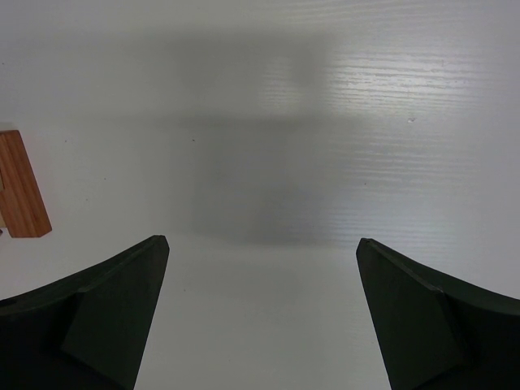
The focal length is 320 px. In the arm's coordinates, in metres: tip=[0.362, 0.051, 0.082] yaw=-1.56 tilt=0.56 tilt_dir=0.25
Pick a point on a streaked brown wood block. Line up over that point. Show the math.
Streaked brown wood block: at (22, 207)
Spot straight below the gripper: (280, 188)
Error right in the picture ≈ -0.210 m
Error up in the picture ≈ -0.020 m
Picture right, in the arm's axes = (cos(yaw), sin(yaw)) = (cos(-1.56), sin(-1.56)) = (0.011, -1.000)
Picture up, in the arm's axes = (-sin(yaw), cos(yaw)) = (1.000, 0.011)
Move = error right * picture right + error up * picture up = -0.210 * (0.011, -1.000) + (-0.020) * (1.000, 0.011) = (-0.022, 0.210) m
New position = tip + move = (0.362, 0.051) + (-0.022, 0.210) = (0.340, 0.261) m
Length of the move = sqrt((-0.022)^2 + 0.210^2) = 0.211 m
Lined up before the move (within 0.02 m)? 0.211 >= 0.02, so no
